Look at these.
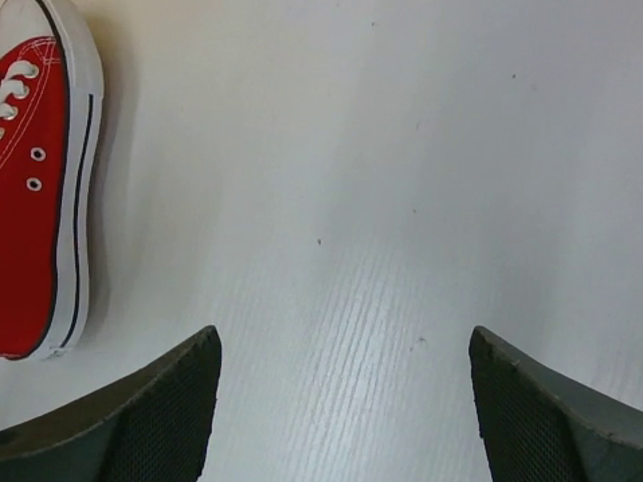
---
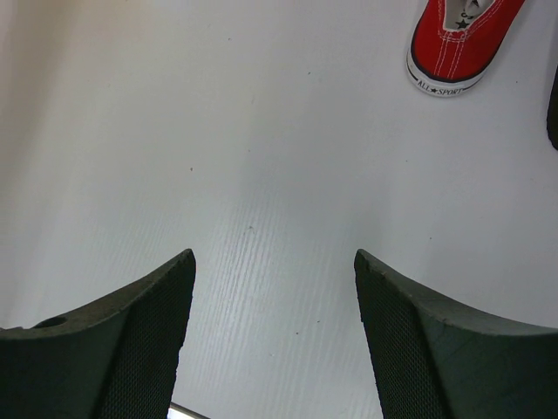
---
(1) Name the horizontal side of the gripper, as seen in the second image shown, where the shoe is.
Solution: right
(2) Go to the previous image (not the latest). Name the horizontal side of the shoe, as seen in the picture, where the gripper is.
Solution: right
